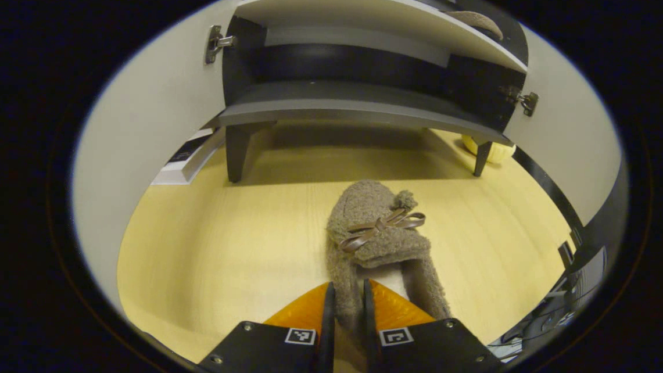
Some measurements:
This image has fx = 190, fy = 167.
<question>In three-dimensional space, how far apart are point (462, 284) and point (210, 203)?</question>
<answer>359 mm</answer>
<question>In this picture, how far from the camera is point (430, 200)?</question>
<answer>250 mm</answer>
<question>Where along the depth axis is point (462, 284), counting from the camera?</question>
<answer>146 mm</answer>
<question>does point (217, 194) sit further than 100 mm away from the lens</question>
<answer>Yes</answer>
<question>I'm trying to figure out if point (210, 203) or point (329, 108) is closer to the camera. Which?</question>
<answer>Point (329, 108)</answer>
